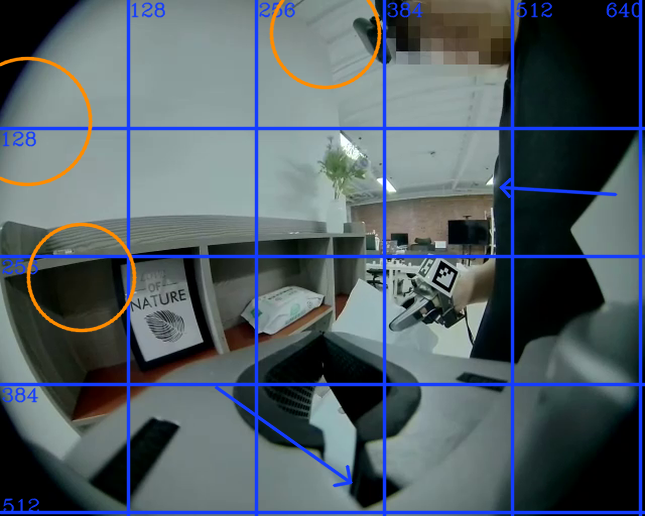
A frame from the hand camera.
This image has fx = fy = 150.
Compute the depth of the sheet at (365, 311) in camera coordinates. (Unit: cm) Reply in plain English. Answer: The depth is 36.4 cm.
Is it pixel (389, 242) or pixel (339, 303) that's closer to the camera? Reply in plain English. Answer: Pixel (339, 303) sits closer.
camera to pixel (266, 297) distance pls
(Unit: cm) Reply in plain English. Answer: Looks like 37.7 cm.
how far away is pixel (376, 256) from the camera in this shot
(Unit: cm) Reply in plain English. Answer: That's 263.0 cm.
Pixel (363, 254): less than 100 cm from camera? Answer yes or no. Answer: yes
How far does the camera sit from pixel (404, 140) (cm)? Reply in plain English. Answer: Pixel (404, 140) sits about 204.9 cm away.
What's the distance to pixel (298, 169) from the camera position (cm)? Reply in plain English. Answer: Looks like 48.3 cm.
